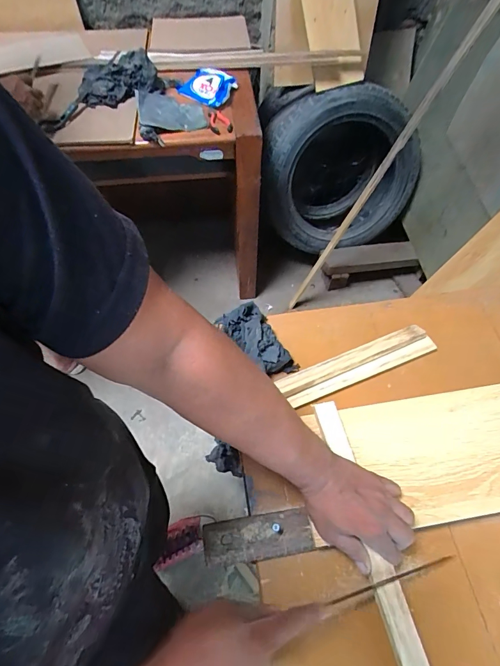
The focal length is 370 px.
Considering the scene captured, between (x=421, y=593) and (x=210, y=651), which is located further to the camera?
(x=421, y=593)

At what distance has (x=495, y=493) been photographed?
468 mm

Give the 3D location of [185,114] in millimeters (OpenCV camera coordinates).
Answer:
(-170, -573, 976)

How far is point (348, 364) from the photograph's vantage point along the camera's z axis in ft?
1.857

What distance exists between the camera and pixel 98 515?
0.891 feet

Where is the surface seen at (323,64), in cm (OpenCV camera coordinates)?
(22.5, -82.6, 114.3)

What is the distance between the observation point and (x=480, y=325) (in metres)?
0.608

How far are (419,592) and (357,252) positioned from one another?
1257mm

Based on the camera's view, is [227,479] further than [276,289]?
No

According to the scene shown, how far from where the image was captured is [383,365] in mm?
576

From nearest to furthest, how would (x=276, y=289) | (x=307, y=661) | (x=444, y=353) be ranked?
(x=307, y=661)
(x=444, y=353)
(x=276, y=289)

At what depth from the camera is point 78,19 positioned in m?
1.264

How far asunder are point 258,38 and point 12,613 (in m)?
1.853

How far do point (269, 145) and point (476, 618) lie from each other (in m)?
1.326

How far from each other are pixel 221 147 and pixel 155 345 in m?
0.878

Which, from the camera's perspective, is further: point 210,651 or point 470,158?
point 470,158

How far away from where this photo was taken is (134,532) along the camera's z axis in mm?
340

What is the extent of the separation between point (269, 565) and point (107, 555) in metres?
0.253

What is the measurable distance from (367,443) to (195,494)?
0.893 m

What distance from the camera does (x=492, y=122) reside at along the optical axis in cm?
114.3

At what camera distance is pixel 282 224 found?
144.0 cm

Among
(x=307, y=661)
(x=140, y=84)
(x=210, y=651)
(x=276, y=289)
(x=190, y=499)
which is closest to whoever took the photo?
(x=210, y=651)

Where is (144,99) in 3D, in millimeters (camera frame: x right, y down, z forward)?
(-278, -614, 978)
